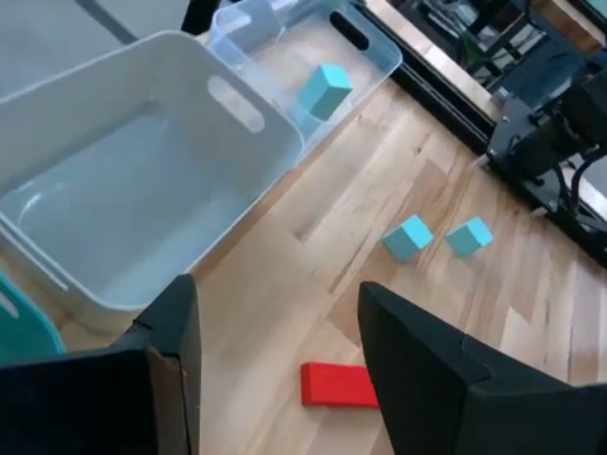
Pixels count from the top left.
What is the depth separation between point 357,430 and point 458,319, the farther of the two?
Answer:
Around 11.0 cm
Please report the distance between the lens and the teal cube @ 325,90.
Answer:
Around 39.4 cm
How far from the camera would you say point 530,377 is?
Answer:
Around 6.5 cm
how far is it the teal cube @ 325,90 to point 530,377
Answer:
Around 36.4 cm
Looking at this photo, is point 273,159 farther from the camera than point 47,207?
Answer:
Yes
